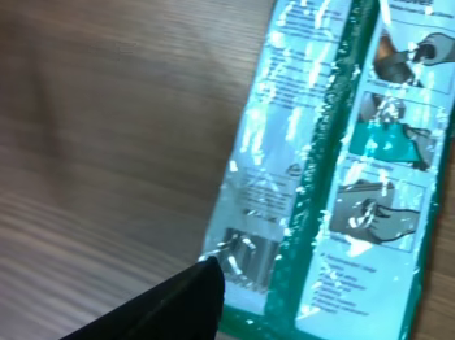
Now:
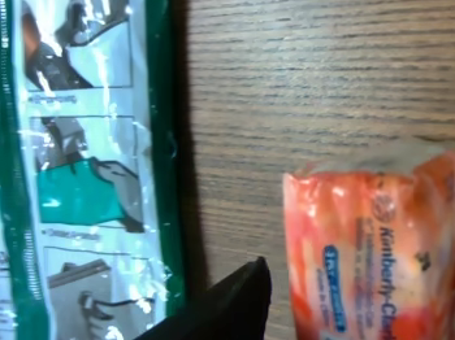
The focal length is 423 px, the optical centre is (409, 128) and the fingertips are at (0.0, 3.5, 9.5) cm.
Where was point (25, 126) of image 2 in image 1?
[359, 95]
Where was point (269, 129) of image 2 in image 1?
out of view
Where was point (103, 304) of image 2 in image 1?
[384, 208]
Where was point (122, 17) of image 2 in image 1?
[454, 59]
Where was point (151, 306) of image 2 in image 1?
[417, 216]
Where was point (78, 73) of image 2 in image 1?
[417, 78]
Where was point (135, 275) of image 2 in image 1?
[413, 195]
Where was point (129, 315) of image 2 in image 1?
[401, 218]
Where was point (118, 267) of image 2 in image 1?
[401, 189]
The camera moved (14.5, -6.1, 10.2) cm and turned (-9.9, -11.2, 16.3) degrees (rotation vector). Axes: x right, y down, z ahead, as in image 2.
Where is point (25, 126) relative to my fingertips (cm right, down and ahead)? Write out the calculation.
Same point in image 1: (359, 95)
Lens distortion: small
Corrected for the turn = (359, 95) rotated by (9.9, 11.2, -16.3) degrees = (423, 25)
Parallax in x = 423 - 25 = 398 px
Pixels from centre = 423 - 409 = 14 px
Depth = (focal length · move right - pixels from centre · move ahead) / parallax = (423 · 14.5 - 14 · 10.2) / 398 = (6133.5 - 142.8) / 398 = 5990.7 / 398 = 15.1 cm
Right of the camera ≈ -13.9 cm
Down from the camera ≈ -0.1 cm
Offset = (right, down, depth) - fingertips = (-13.9, -0.1, 15.1) - (0.0, 3.5, 9.5) = (-13.9, -3.6, 5.6) cm
Would closing now pinch that exact spot? no
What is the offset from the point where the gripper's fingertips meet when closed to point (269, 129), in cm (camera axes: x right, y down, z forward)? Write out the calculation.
Same point in image 1: out of view, so can't triangulate
Depth ≈ 13.2 cm
Right of the camera = (x - centre x) · depth / focal length = (269 - 409) · 13.2 / 423 = -4.4 cm
Down from the camera = (y - centre y) · depth / focal length = (129 - 128) · 13.2 / 423 = 0.0 cm
Offset = (right, down, depth) - fingertips = (-4.4, 0.0, 13.2) - (0.0, 3.5, 9.5) = (-4.4, -3.5, 3.7) cm
Would closing now pinch that exact spot? no
